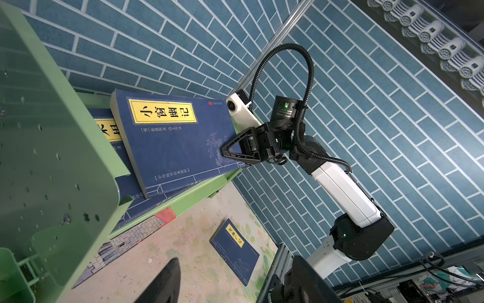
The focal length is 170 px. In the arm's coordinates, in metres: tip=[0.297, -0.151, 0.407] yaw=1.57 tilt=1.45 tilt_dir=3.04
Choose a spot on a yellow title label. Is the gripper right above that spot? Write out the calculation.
Yellow title label: at (150, 111)
Where the gripper would land: below the picture
Offset right in the picture ≈ -0.095 m
Offset up in the picture ≈ 0.166 m
Picture right, in the arm's axes = (cos(yaw), sin(yaw)) = (cos(1.57), sin(1.57)) = (0.001, 1.000)
Picture up, in the arm's axes = (-sin(yaw), cos(yaw)) = (-1.000, 0.001)
Move = offset right * picture right + offset up * picture up = -0.095 * (0.001, 1.000) + 0.166 * (-1.000, 0.001) = (-0.166, -0.095) m
New position = tip + move = (0.297, -0.151) + (-0.166, -0.095) = (0.131, -0.246) m
Length of the move = sqrt((-0.166)^2 + (-0.095)^2) = 0.191 m
Lined up (within 0.02 m)? 0.191 >= 0.02, so no
